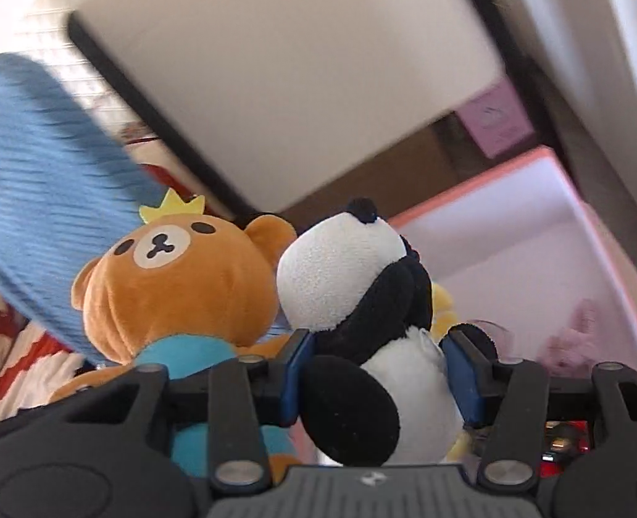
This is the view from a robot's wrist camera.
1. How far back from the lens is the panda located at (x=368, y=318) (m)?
0.129
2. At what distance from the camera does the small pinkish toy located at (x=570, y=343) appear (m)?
0.321
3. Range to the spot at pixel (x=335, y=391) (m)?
0.114
